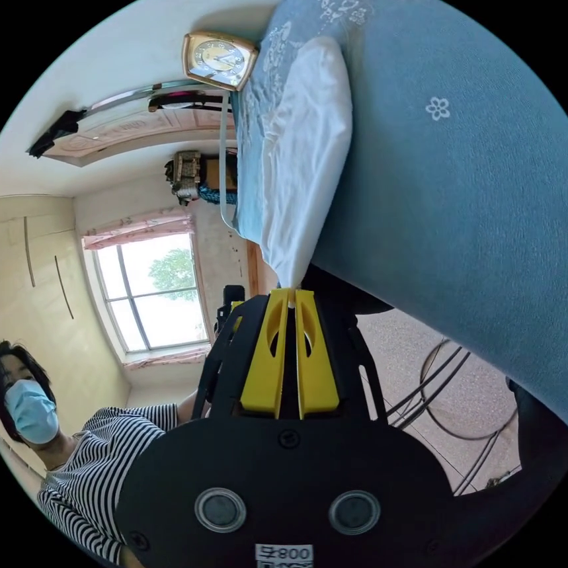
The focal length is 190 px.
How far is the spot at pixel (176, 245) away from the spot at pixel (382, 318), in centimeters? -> 366.8 centimeters.
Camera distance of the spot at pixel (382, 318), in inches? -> 34.7 inches.
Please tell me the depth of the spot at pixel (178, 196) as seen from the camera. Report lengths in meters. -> 2.326 meters.
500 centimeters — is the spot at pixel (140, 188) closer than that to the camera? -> Yep.
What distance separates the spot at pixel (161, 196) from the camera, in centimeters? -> 274.2 centimeters.
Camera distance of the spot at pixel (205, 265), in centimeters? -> 351.0 centimeters.
